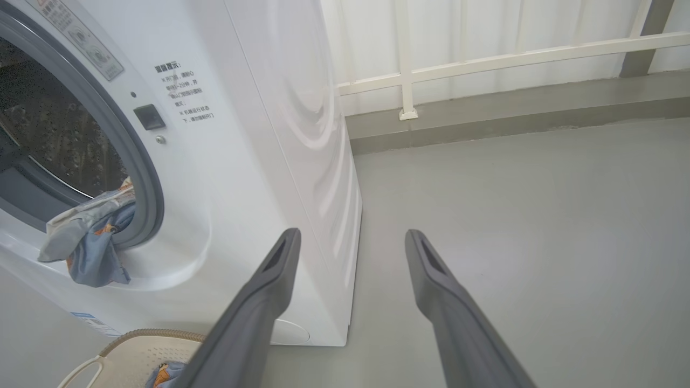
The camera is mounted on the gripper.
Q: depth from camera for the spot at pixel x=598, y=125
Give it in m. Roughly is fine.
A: Roughly 0.90 metres.
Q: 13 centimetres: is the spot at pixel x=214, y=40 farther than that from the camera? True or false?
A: true
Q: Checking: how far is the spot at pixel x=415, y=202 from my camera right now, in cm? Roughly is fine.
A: It's about 80 centimetres away.
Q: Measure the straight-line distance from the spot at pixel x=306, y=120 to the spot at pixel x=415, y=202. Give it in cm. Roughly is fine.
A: That's roughly 52 centimetres.
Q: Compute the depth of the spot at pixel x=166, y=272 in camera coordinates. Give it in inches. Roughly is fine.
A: About 16 inches.
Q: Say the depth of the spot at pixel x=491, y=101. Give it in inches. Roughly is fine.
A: Estimated at 42 inches.
